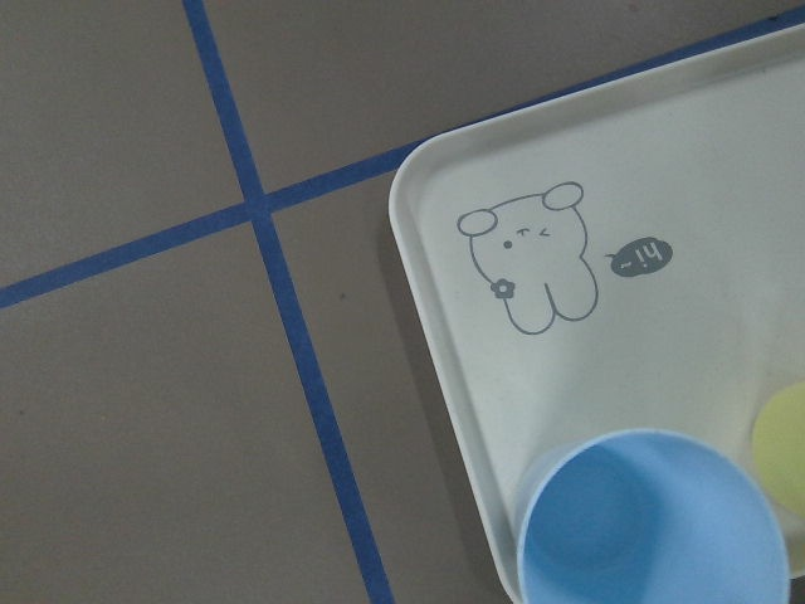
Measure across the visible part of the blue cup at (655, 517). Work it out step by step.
Actual span: about 9.4 cm
Edge pixels: (526, 517), (774, 517)
Apparent span = 774 - 526 = 248 px
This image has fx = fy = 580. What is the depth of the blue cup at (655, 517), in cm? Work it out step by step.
Distance = focal length * actual span / apparent span = 580 * 9.4 / 248 = 22.0 cm
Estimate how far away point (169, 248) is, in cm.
27.8
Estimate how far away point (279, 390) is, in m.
0.264
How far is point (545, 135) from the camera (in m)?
0.275
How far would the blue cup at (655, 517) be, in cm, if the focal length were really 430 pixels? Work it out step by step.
Distance = focal length * actual span / apparent span = 430 * 9.4 / 248 = 16.3 cm
